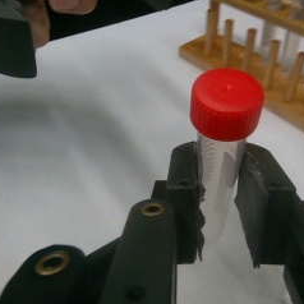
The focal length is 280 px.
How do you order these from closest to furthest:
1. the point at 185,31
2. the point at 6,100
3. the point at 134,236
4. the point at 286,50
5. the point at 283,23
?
the point at 134,236, the point at 283,23, the point at 286,50, the point at 6,100, the point at 185,31

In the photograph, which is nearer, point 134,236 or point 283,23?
point 134,236

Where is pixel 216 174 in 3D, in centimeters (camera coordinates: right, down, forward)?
(2.0, 0.7, 8.5)

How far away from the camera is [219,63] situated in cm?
33.9

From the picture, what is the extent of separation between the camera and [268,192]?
7.0 cm

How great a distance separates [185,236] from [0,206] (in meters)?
0.227

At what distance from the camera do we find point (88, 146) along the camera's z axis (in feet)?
0.957

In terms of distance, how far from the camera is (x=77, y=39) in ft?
1.428

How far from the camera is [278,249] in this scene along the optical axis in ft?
0.249

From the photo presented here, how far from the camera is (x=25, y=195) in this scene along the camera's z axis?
0.856ft

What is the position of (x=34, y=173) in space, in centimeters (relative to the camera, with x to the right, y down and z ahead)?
(-10.9, 2.0, 27.7)

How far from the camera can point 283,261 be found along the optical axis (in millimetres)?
77

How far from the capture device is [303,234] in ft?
0.198

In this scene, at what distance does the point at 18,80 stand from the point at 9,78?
0.014m

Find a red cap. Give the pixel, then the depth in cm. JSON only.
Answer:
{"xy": [226, 105], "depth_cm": 6.0}

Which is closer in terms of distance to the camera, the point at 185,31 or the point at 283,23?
the point at 283,23

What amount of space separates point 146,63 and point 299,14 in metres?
0.196

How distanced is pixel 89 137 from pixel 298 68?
220 mm
